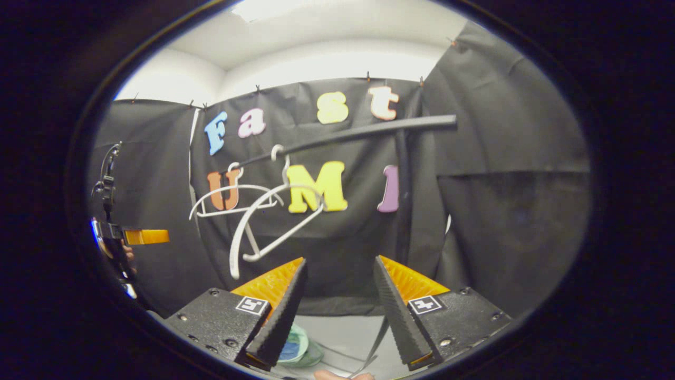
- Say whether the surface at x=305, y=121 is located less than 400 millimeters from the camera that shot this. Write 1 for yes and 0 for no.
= 0
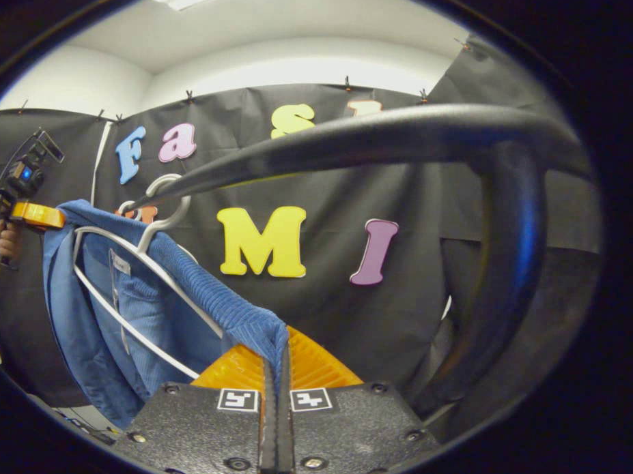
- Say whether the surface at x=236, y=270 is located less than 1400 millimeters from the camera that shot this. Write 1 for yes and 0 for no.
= 1
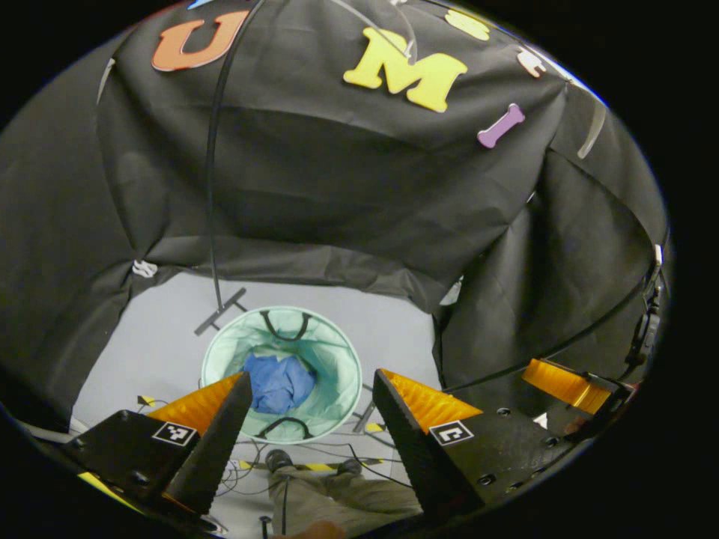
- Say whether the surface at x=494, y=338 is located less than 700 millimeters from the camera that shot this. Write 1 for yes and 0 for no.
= 0
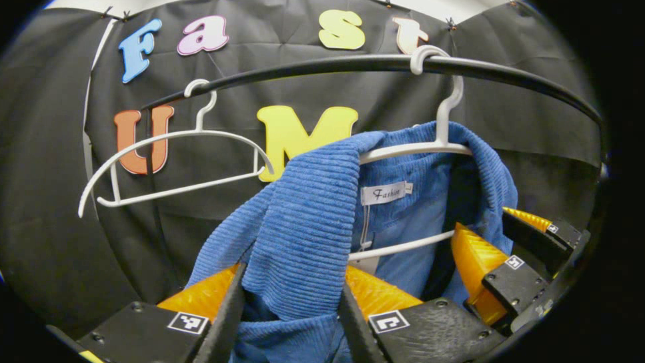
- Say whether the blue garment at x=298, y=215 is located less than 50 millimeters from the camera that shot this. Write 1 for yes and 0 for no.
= 0
